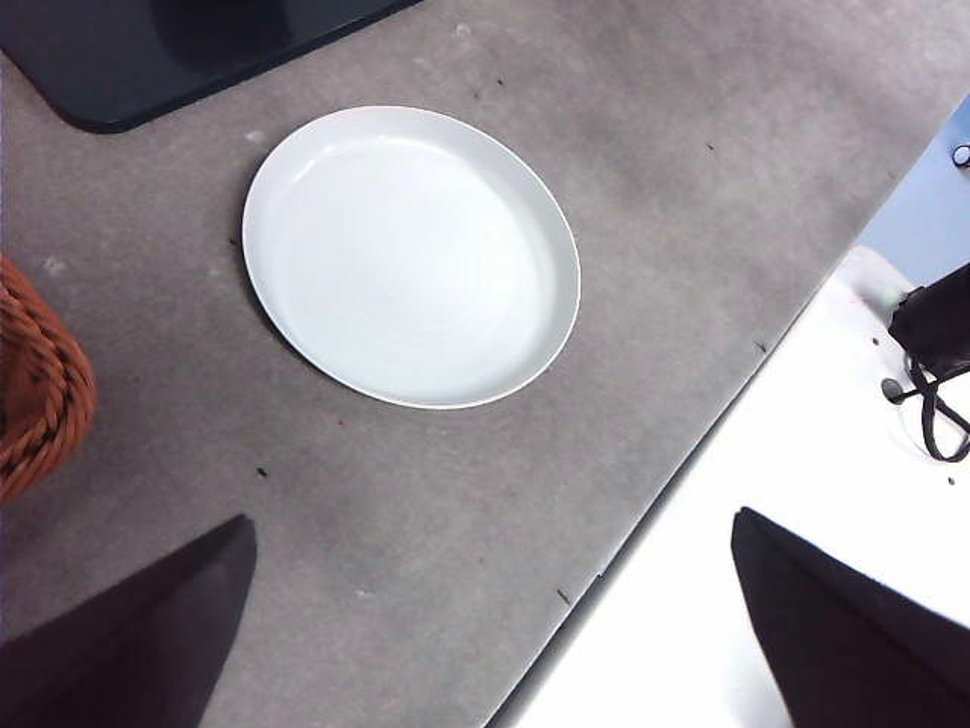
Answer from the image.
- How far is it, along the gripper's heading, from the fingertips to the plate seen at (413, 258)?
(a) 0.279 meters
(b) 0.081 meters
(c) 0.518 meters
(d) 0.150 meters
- a
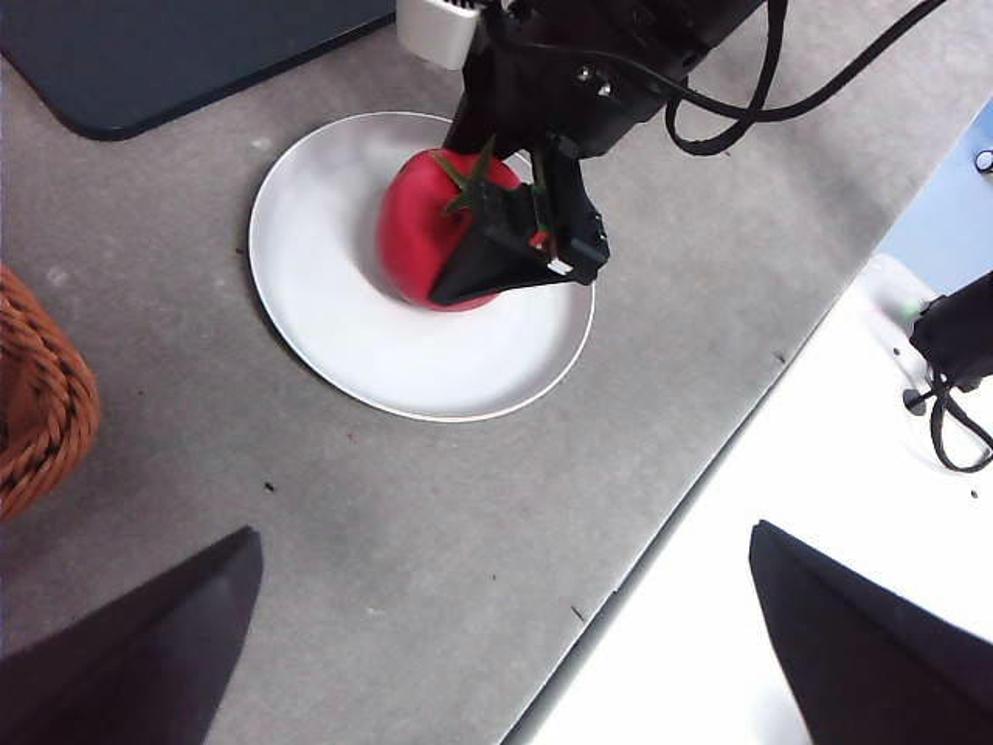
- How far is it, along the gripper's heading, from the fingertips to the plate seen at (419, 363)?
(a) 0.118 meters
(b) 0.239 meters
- b
